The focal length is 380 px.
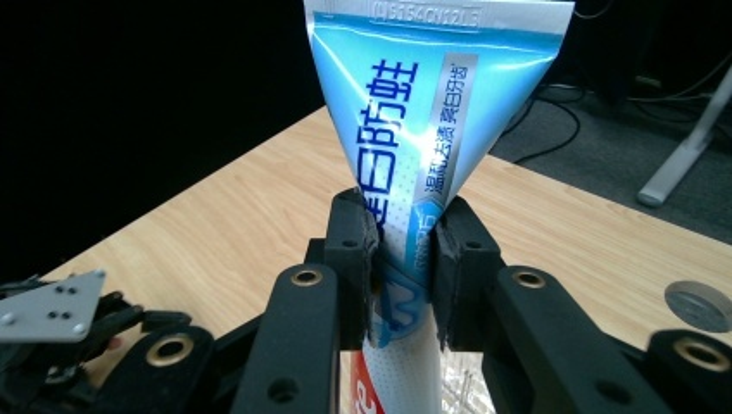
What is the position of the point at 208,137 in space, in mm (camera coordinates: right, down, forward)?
(-307, -136, 730)

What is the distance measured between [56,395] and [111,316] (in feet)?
0.24

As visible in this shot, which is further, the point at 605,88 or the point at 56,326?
the point at 605,88

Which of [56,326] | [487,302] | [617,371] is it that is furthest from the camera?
[56,326]

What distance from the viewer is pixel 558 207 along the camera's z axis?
0.41 metres

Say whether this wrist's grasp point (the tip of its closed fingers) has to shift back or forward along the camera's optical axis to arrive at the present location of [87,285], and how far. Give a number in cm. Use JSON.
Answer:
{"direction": "forward", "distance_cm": 15.0}

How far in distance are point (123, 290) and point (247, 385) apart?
447 mm

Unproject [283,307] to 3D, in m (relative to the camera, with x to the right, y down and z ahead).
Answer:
(-0.014, 0.017, 0.063)

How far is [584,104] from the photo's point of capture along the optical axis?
64.57 inches

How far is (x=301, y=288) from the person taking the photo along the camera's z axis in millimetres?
68

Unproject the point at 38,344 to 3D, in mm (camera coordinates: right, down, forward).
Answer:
(-211, 89, 241)

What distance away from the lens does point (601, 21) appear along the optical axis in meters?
1.30

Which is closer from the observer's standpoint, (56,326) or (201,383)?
(201,383)

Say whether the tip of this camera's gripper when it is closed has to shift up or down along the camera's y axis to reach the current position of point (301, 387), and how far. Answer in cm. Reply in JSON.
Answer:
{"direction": "down", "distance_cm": 1.7}

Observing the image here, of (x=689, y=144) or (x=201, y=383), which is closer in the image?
(x=201, y=383)

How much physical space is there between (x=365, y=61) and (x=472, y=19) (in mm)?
24

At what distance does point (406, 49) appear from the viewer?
3.25 inches

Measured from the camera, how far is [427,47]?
0.268 ft

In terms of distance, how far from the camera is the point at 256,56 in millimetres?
737

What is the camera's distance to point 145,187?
699mm

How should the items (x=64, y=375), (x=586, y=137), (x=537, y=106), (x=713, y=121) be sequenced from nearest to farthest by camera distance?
(x=64, y=375) → (x=713, y=121) → (x=586, y=137) → (x=537, y=106)

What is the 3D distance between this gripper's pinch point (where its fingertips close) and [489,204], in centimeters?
34.3

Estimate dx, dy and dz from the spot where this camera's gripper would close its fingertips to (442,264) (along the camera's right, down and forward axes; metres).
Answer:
(0.008, 0.006, -0.031)

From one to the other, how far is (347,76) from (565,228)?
37.5 centimetres

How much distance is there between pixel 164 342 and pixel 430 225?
0.06m

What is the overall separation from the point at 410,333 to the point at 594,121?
177.1 cm

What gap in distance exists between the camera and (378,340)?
3.73 inches
